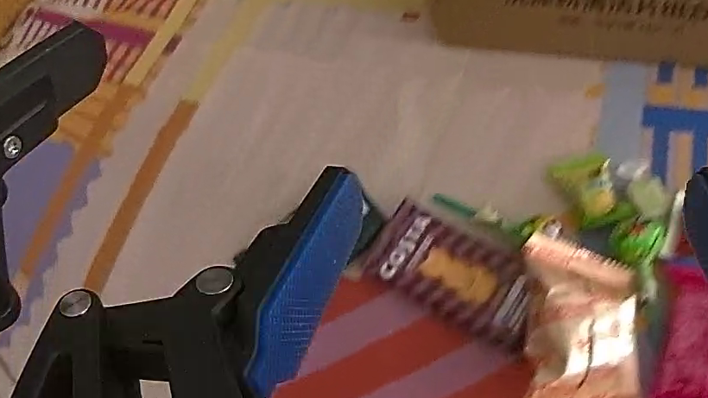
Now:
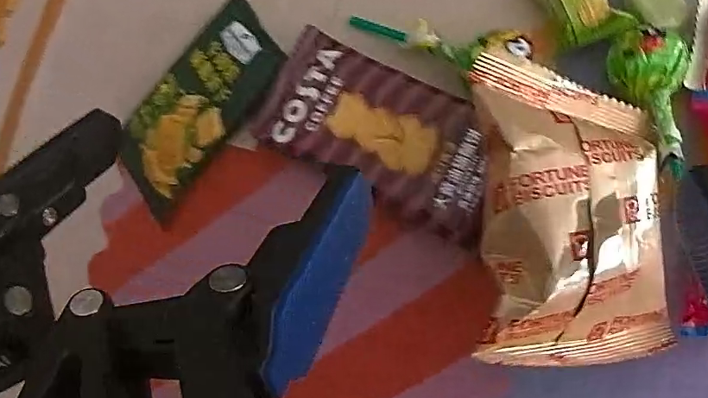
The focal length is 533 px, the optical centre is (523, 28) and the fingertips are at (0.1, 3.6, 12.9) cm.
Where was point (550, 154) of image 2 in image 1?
[569, 295]
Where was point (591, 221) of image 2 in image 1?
[591, 334]
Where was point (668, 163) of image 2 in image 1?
[645, 304]
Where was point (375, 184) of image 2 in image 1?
[453, 309]
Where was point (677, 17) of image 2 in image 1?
[660, 209]
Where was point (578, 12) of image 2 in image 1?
[594, 204]
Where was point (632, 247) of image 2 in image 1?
[617, 351]
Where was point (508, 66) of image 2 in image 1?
[546, 240]
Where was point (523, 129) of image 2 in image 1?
[554, 278]
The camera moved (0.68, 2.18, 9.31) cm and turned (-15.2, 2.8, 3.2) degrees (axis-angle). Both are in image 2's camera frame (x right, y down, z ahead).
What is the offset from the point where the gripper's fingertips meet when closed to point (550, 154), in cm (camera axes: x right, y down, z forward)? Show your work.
Match in image 1: (569, 295)
Lens distortion: too large to triangulate
Depth by eye: about 12.5 cm
Right of the camera = (x - centre x) * depth / focal length = (550 - 523) * 12.5 / 533 = 0.6 cm
Down from the camera = (y - centre y) * depth / focal length = (154 - 28) * 12.5 / 533 = 3.0 cm
From the fingertips = (right, down, depth) - fingertips = (0.6, 3.0, 12.5) - (0.1, 3.6, 12.9) = (0.5, -0.6, -0.4) cm
Would closing now pinch that exact spot? yes
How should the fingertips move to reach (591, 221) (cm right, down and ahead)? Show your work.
Match in image 1: (591, 334)
Lens distortion: too large to triangulate
Depth by eye: about 11.8 cm
Right of the camera: about 1.6 cm
Down from the camera: about 4.5 cm
From the fingertips = (right, down, depth) - fingertips = (1.6, 4.5, 11.8) - (0.1, 3.6, 12.9) = (1.5, 0.9, -1.1) cm
Would closing now pinch that exact spot? yes
